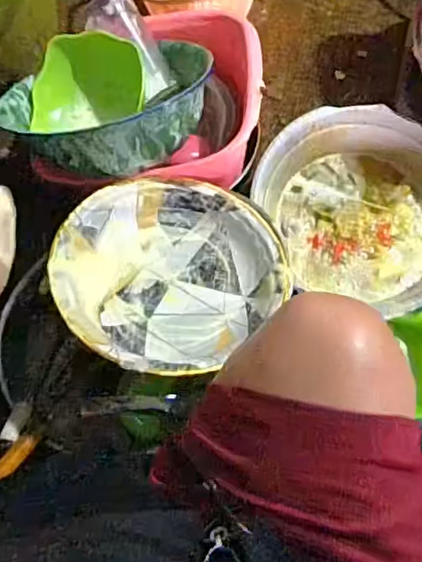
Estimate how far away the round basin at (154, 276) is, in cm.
68.1
